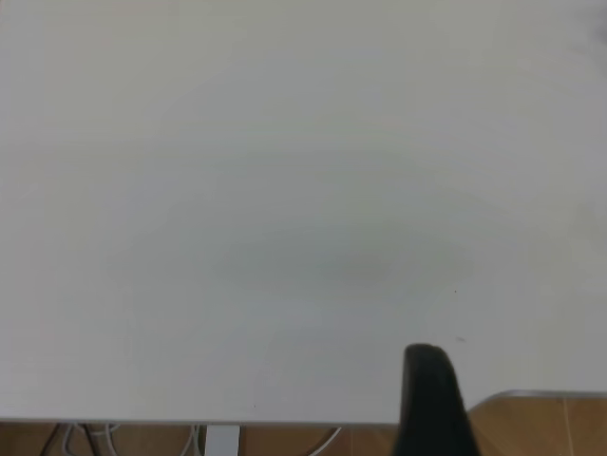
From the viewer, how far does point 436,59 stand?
22.92 inches

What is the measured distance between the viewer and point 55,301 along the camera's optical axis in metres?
0.494

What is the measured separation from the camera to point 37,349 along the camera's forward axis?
0.478 metres

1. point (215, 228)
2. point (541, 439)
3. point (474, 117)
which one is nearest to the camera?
point (215, 228)

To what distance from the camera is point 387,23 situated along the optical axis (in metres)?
0.603

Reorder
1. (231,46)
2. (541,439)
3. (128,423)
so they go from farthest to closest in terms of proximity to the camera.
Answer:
(541,439) → (231,46) → (128,423)

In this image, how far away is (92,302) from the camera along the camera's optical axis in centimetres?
49.2

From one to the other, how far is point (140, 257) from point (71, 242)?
0.057m

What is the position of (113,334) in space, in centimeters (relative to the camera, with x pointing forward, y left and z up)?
(48.0, 13.9, -7.8)

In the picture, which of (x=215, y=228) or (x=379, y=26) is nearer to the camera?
(x=215, y=228)

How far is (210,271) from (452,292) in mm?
185

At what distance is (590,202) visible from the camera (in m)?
0.512

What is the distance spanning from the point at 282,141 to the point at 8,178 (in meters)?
0.226

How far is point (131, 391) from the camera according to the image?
1.511ft

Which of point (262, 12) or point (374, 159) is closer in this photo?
point (374, 159)

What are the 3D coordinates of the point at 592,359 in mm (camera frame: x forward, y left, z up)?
(457, -206, -94)

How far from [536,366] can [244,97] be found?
1.069 ft

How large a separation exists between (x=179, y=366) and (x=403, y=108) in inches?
11.21

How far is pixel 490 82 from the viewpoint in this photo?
0.568 meters

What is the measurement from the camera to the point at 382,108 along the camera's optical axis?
22.10 inches

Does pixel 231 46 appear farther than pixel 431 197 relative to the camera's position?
Yes

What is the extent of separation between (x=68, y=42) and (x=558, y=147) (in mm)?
444

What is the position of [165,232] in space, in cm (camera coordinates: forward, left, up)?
(51.6, 10.9, -0.4)
